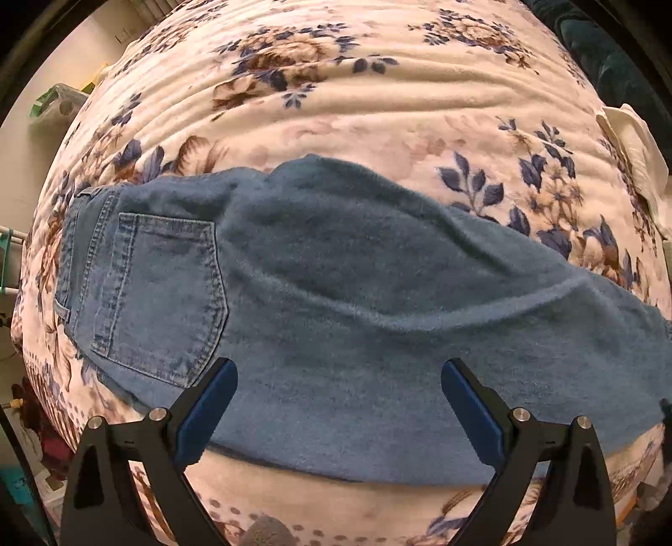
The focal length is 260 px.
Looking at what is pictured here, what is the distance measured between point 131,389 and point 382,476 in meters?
0.210

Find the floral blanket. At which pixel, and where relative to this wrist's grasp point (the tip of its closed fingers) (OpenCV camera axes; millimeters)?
(336, 84), offset (0, -230, 67)

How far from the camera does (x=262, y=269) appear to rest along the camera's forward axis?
163 millimetres

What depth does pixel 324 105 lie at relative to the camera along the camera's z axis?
195 millimetres

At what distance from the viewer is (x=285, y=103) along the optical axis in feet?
0.639

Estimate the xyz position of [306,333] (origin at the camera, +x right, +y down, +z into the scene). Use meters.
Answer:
(-0.019, 0.031, 0.158)

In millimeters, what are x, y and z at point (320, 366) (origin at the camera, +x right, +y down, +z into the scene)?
(-10, 52, 156)

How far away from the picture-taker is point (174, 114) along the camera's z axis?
20.2cm

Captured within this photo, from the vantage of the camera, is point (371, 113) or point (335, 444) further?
point (371, 113)

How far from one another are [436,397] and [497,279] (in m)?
0.088

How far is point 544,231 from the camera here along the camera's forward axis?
184mm

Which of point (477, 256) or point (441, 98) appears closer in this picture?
point (477, 256)

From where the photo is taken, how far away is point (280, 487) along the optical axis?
140 mm

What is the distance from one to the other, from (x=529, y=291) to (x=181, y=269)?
0.258m

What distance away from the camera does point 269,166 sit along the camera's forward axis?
7.53 inches

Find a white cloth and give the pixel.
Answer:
[630,143]

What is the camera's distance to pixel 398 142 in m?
0.193

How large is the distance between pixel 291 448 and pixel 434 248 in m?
0.160
